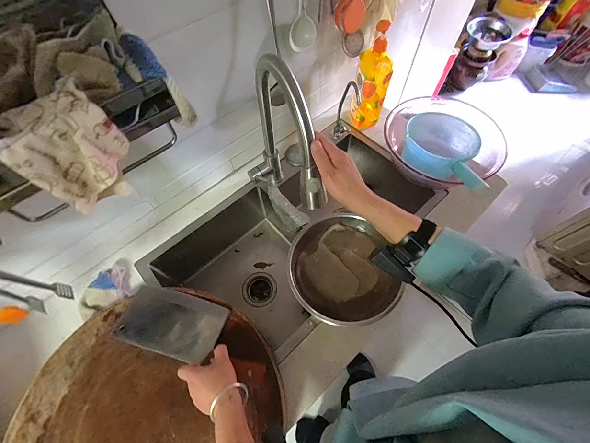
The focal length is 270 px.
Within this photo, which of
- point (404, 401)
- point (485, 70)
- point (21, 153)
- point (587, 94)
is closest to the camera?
point (404, 401)

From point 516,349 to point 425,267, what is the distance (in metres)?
0.170

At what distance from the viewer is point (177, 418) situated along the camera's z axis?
1.556ft

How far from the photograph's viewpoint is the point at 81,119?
320mm

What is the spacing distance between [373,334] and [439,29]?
61.65 inches

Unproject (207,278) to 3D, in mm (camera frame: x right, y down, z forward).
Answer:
(-277, 181, 847)

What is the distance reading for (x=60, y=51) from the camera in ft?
1.166

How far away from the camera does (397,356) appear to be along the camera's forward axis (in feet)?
4.000

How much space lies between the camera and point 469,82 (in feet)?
4.765

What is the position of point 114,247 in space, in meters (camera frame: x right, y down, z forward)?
(-0.475, 0.067, 0.703)

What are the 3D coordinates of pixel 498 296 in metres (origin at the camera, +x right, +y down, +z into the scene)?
(0.250, 0.092, 0.329)

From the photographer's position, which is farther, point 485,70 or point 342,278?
point 485,70

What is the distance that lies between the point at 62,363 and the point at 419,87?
2.001 metres

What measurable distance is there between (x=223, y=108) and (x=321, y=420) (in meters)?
1.208

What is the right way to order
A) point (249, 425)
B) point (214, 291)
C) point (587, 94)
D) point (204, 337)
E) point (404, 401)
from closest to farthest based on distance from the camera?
point (404, 401)
point (249, 425)
point (204, 337)
point (214, 291)
point (587, 94)

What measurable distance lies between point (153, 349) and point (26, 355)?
1.250 feet

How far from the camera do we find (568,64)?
1169 mm

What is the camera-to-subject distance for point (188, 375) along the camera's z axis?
0.452 metres

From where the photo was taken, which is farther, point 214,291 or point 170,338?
point 214,291

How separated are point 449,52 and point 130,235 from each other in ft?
5.436

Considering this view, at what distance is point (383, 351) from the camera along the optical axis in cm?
122.8

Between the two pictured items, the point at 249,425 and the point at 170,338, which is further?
the point at 170,338

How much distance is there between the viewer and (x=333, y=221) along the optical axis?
2.173 ft
